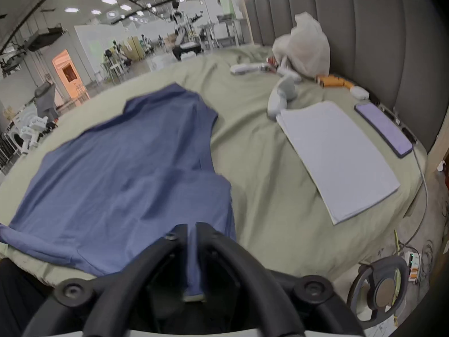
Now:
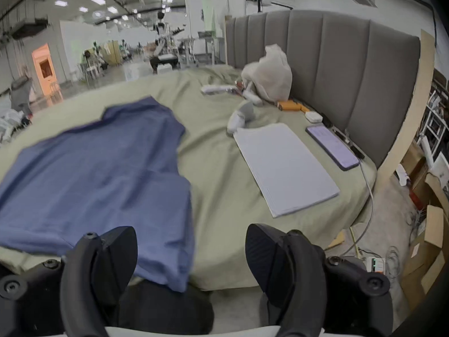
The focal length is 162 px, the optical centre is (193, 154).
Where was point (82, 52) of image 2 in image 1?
[103, 52]
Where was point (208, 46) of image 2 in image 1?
[230, 29]
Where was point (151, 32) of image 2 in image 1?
[170, 23]
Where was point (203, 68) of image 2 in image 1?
[228, 49]
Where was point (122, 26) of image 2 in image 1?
[139, 22]
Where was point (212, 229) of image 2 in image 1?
[259, 245]
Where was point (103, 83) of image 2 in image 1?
[128, 78]
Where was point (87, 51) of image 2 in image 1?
[108, 51]
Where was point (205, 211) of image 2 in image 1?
[250, 221]
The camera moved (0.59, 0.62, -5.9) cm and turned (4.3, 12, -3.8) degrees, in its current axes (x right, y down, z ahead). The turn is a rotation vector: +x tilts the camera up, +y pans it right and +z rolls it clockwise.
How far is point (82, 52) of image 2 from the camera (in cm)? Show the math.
Match in image 1: (103, 52)
Lens distortion: too large to triangulate
Depth by eye ≈ 463.6 cm
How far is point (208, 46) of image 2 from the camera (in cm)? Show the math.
Match in image 1: (230, 29)
Lens distortion: too large to triangulate
Depth by eye ≈ 393.3 cm
